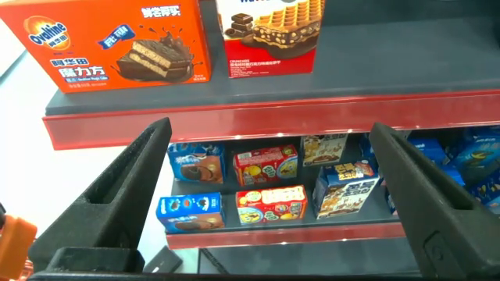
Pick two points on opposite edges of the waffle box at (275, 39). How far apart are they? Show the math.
Actual span ≈ 9.0 cm
Opposite edges: (224, 39), (317, 39)
Span in pixels = 317 - 224 = 93 px
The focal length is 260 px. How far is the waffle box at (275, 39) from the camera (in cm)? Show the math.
Distance from the camera = focal length × actual span / span in pixels = 260 × 9.0 / 93 = 25.2 cm
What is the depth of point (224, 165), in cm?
61.1
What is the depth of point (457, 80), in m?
0.27
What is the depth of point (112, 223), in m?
0.08
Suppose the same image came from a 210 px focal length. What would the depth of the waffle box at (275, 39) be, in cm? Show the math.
Distance from the camera = focal length × actual span / span in pixels = 210 × 9.0 / 93 = 20.3 cm
